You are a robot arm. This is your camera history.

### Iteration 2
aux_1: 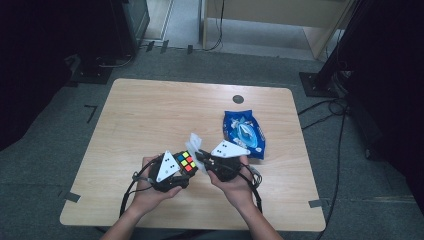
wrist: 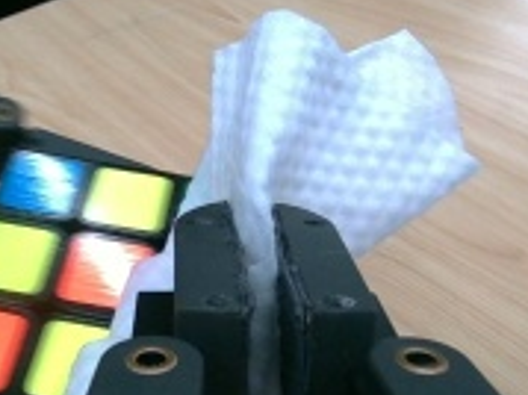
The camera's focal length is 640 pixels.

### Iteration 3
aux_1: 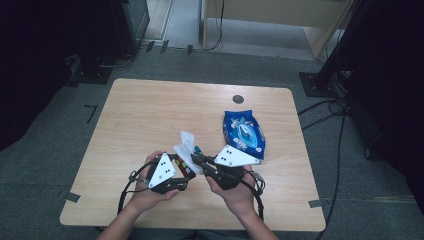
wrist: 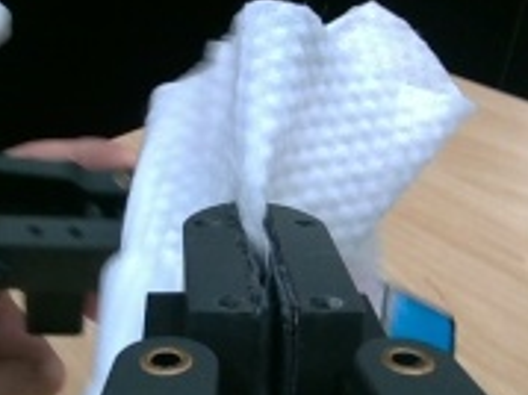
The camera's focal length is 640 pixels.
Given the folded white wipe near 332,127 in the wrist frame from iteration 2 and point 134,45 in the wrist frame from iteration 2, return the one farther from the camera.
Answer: Of the pair the folded white wipe near 332,127 in the wrist frame from iteration 2 and point 134,45 in the wrist frame from iteration 2, the one farther out is point 134,45 in the wrist frame from iteration 2.
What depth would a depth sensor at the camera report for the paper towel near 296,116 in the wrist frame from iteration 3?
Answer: The distance from the camera to the paper towel near 296,116 in the wrist frame from iteration 3 is 107 millimeters.
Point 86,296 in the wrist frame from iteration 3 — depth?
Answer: Judging by eye, point 86,296 in the wrist frame from iteration 3 is 172 millimeters from the camera.
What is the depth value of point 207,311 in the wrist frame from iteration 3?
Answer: Point 207,311 in the wrist frame from iteration 3 appears at a camera distance of 74 millimeters.
